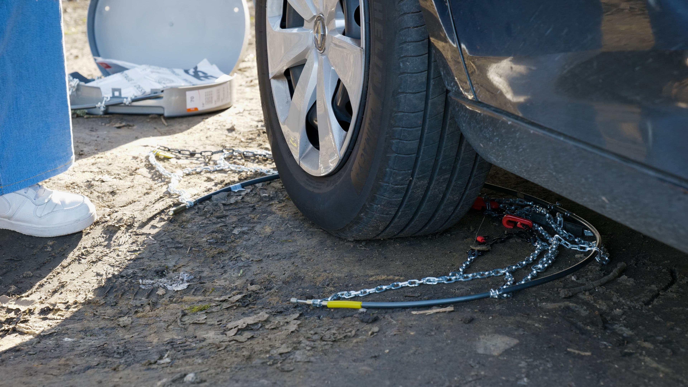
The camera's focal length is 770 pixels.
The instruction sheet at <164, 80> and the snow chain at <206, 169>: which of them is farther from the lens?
instruction sheet
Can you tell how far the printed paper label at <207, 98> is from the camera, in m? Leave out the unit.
1.745
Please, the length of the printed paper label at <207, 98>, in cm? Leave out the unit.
9.9
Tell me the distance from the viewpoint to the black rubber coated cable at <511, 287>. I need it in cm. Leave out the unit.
96.0
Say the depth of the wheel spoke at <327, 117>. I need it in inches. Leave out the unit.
42.5
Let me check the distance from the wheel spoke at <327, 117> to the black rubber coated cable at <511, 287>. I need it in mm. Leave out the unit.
344
